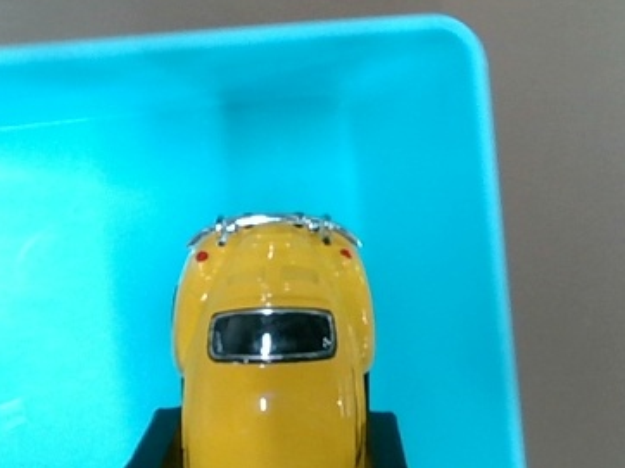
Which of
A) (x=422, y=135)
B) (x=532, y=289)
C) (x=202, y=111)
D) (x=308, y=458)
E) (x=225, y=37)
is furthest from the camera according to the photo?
(x=532, y=289)

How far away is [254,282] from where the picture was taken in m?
0.141

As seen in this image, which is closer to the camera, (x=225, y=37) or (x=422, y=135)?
(x=225, y=37)

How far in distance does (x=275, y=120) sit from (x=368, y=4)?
0.066 meters

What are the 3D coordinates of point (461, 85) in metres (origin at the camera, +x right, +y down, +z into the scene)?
(0.047, -0.047, 0.208)

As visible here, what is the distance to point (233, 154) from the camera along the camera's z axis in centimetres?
26.9

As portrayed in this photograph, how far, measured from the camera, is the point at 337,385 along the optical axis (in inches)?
5.29

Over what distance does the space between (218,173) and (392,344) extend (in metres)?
0.099

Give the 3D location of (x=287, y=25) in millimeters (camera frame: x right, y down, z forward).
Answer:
(-10, -87, 274)

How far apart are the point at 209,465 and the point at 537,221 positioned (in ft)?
0.750

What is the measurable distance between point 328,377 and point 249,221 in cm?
4.2

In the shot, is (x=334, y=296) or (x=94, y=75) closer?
(x=334, y=296)

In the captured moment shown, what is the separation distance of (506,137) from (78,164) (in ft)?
0.616

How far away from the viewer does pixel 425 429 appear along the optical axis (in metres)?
0.260

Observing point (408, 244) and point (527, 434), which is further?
point (527, 434)

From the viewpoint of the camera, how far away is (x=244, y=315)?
137mm

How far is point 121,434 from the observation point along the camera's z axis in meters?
0.267

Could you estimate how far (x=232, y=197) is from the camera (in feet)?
0.886

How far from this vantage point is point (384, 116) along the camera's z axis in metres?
0.261

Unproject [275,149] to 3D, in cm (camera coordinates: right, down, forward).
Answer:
(-1.5, -3.5, 27.4)

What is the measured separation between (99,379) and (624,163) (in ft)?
0.859

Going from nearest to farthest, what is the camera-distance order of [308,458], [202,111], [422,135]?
[308,458] → [422,135] → [202,111]

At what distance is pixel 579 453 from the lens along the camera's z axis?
0.331m
